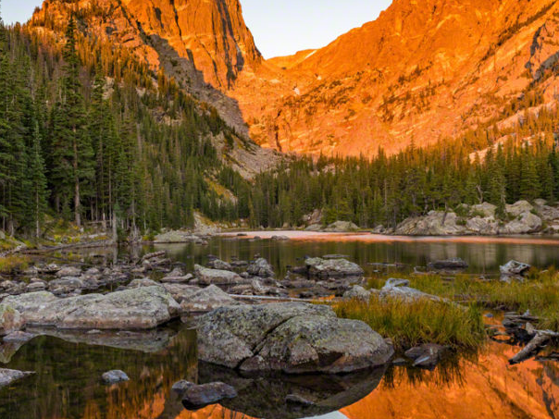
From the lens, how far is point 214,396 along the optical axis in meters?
9.75

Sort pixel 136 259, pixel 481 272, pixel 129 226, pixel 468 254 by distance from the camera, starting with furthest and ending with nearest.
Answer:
pixel 129 226, pixel 468 254, pixel 136 259, pixel 481 272

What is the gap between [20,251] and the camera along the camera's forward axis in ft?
126

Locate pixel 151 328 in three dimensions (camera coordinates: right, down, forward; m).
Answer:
(-4.56, 4.19, 16.38)

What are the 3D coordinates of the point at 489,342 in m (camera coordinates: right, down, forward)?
(5.68, 3.67, 14.10)

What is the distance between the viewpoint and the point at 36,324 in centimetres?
1636

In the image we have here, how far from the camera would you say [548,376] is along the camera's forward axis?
1126cm

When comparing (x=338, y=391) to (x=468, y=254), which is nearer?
(x=338, y=391)

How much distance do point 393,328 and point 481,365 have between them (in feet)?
7.87

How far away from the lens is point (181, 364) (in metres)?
12.2

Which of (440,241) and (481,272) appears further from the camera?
(440,241)

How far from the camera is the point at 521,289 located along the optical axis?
63.0 ft

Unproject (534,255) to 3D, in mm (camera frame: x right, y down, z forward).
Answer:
(21609, 3939, 44300)

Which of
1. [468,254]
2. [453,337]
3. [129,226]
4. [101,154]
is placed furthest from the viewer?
[129,226]

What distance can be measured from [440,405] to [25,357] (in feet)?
33.8

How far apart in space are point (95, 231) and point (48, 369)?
2099 inches

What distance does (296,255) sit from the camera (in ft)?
164

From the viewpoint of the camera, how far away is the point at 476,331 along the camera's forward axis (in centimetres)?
1424

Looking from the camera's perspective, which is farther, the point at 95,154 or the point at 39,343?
the point at 95,154

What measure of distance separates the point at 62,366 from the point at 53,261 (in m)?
26.9

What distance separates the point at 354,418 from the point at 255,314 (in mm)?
4474

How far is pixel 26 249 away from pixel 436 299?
120ft

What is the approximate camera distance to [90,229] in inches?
2373
